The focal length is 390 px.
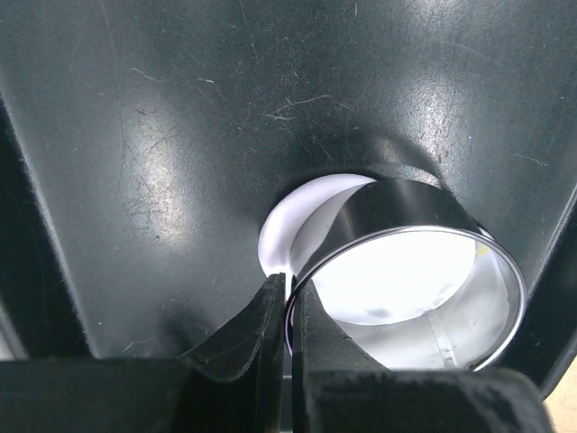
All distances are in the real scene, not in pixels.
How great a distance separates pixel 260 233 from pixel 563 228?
0.418ft

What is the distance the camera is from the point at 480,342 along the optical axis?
5.93 inches

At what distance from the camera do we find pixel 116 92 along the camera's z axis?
0.13 m

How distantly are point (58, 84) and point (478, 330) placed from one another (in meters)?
0.18

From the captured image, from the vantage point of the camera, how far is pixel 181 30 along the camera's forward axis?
0.12m

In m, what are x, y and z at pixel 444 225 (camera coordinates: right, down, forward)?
(0.049, 0.003, 0.117)

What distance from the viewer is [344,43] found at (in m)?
0.12

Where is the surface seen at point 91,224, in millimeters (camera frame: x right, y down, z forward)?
(-77, 3, 155)

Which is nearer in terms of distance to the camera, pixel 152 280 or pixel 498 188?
pixel 498 188

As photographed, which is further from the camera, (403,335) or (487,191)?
(403,335)

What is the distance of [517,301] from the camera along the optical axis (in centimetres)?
13.8

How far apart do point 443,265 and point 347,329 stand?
0.05 m

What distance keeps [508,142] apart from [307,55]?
0.08 metres

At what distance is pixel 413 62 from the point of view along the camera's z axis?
4.85 inches

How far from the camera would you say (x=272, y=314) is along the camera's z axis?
0.335 feet

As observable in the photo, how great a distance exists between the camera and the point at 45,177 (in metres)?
0.14

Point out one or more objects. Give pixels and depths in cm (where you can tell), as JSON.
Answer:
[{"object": "black tray", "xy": [150, 135], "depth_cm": 13.7}, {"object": "shiny metal ring cutter", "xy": [412, 212]}]
